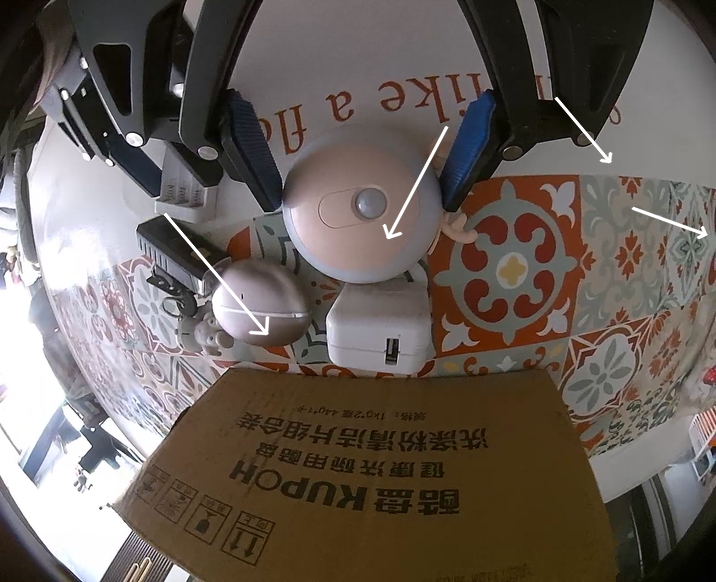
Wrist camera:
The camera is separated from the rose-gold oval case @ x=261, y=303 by 13.7 centimeters.
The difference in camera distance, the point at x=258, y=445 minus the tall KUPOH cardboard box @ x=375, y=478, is 2.0 centimeters.
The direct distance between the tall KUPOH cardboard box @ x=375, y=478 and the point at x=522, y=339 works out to 11.6 centimeters.
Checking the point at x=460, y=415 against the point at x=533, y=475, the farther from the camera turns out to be the point at x=460, y=415.
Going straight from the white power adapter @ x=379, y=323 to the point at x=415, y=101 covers 10.6 centimeters.
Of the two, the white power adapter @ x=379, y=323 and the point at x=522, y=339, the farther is the point at x=522, y=339.
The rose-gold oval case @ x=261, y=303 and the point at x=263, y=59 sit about 14.1 centimeters from each other.
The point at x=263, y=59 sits 11.4 centimeters from the camera.
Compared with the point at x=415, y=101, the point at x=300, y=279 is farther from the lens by 4.5 centimeters.
